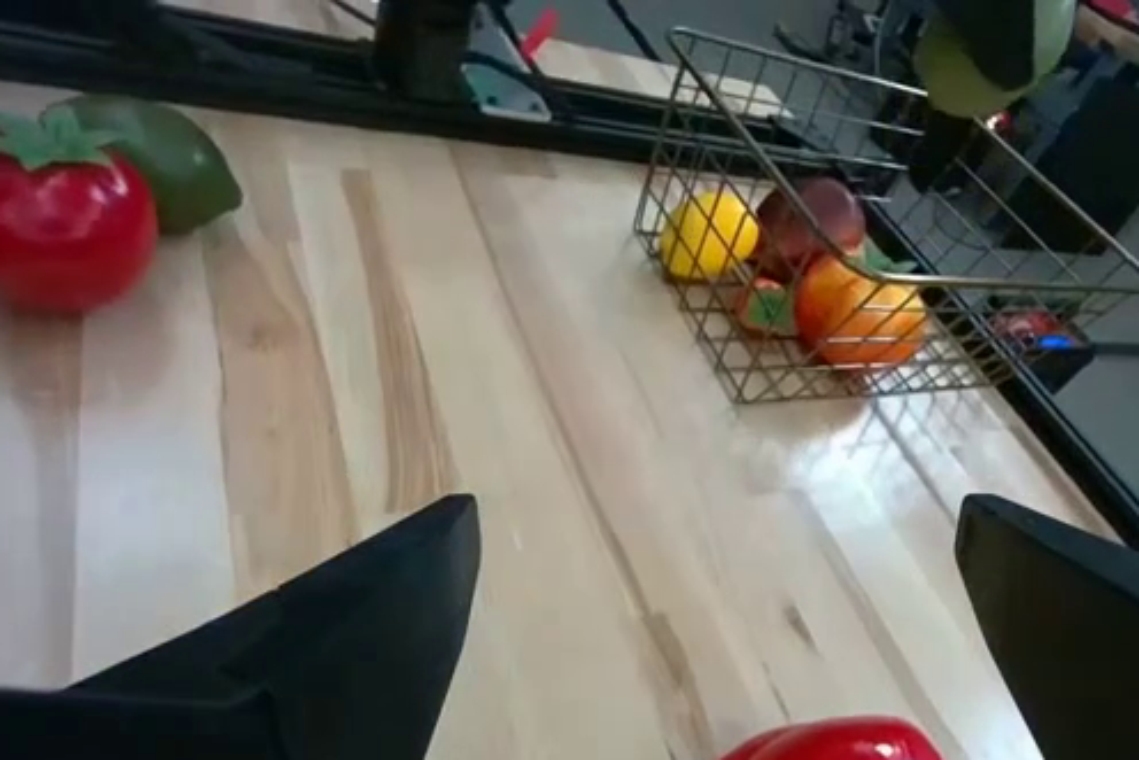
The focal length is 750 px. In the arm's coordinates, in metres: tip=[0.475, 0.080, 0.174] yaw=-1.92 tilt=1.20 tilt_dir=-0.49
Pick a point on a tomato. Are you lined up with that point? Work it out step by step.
Tomato: pixel (44, 207)
Spot straight below the gripper: below the picture
Offset right in the picture ≈ -0.202 m
Offset up in the picture ≈ 0.170 m
Picture right, in the arm's axes = (cos(yaw), sin(yaw)) = (cos(-1.92), sin(-1.92)) = (-0.342, -0.940)
Picture up, in the arm's axes = (-sin(yaw), cos(yaw)) = (0.940, -0.342)
Move = offset right * picture right + offset up * picture up = -0.202 * (-0.342, -0.940) + 0.170 * (0.940, -0.342) = (0.229, 0.132) m
Target = tip + move = (0.475, 0.080) + (0.229, 0.132) = (0.704, 0.212) m
Distance to move = sqrt(0.229^2 + 0.132^2) = 0.264 m
Lined up (within 0.02 m)? 0.264 >= 0.02, so no
